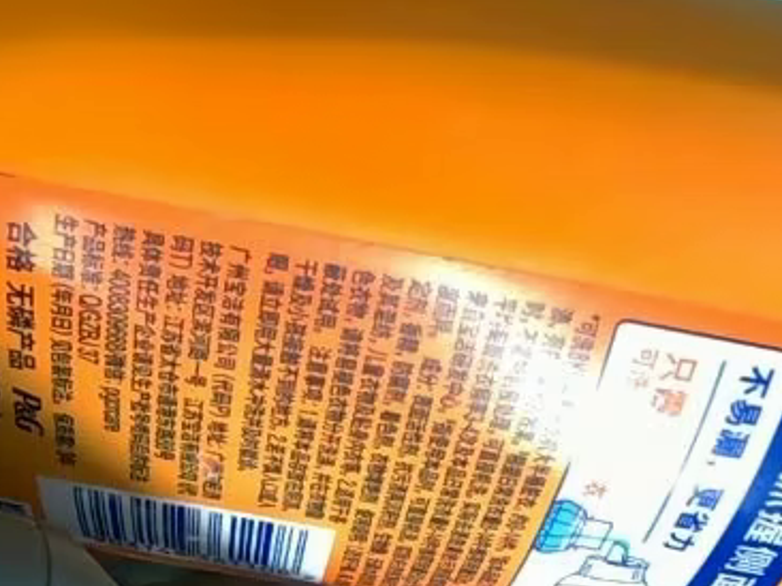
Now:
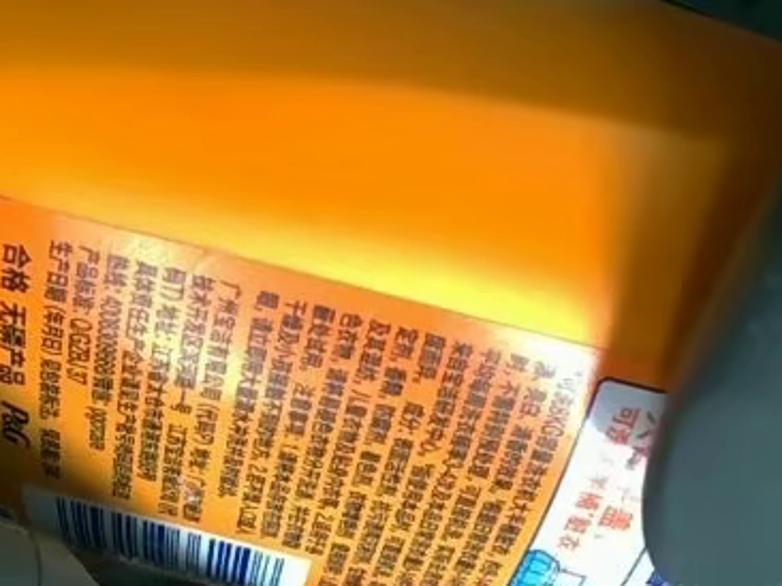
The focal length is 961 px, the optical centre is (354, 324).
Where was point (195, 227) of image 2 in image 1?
moved
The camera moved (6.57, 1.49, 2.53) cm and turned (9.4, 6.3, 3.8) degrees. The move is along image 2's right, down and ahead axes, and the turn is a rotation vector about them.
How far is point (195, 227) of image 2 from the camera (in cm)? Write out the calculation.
Match in image 1: it moved, so can't triangulate
Depth ≈ 8.1 cm
